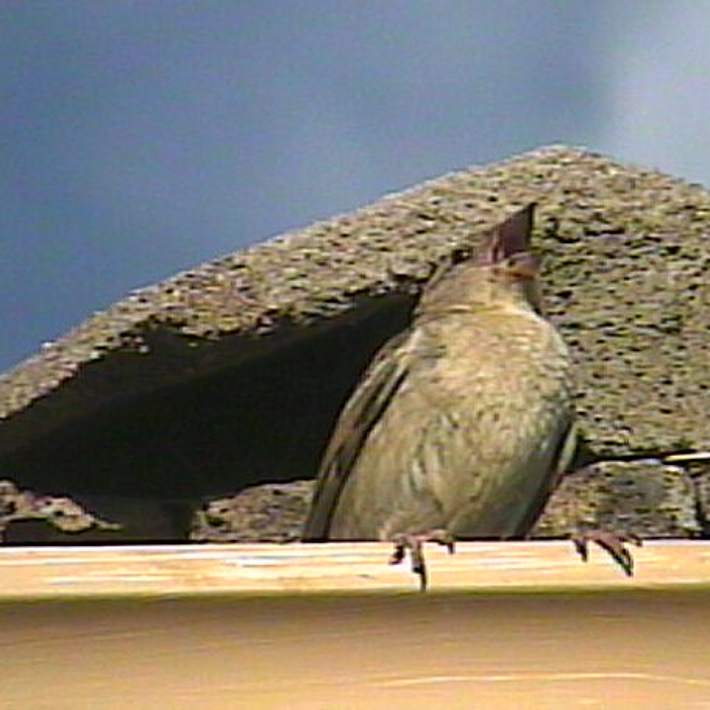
(1) Find the depth of pixel column 546, row 406. Answer in a sentence.
Solution: It's roughly 66.0 centimeters from the lens.
(2) Can you estimate how far the small gray bird at column 457, row 417 is from pixel column 546, row 406? Tell me briefly.
Solution: approx 2.9 centimeters
(3) Less than 38 centimeters from the camera: is that where the small gray bird at column 457, row 417 is?
Solution: No
(4) How far away from the viewer does pixel column 701, row 403 sit? Tell me briefly.
Solution: Depth: 62.0 centimeters.
(5) Under 100 centimeters from the camera, pixel column 417, row 220?
Solution: Yes
(6) Could you estimate how far pixel column 345, row 442 is from the camera? Answer in a sentence.
Solution: I'd estimate 65.3 centimeters.
(7) In three-dimensional space, how far apart are pixel column 417, row 220 and pixel column 701, row 403? Tell me briefly.
Solution: Somewhere around 9.0 centimeters.
